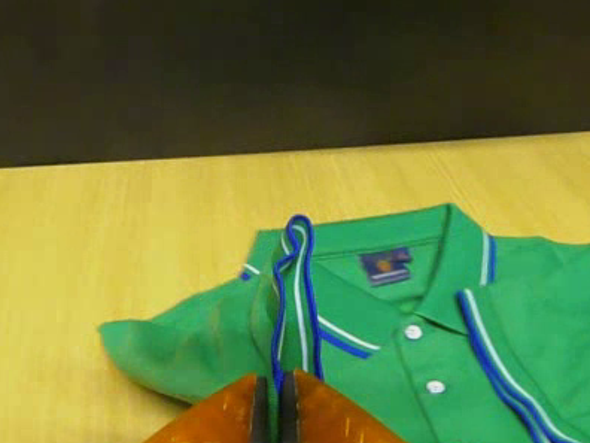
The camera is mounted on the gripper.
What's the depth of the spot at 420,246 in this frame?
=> 29.6 centimetres
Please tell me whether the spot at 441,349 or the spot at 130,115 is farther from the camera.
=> the spot at 130,115
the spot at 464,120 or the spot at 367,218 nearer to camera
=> the spot at 367,218
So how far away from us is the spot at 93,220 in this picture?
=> 31.3 centimetres
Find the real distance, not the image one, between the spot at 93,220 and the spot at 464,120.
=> 30.4 centimetres
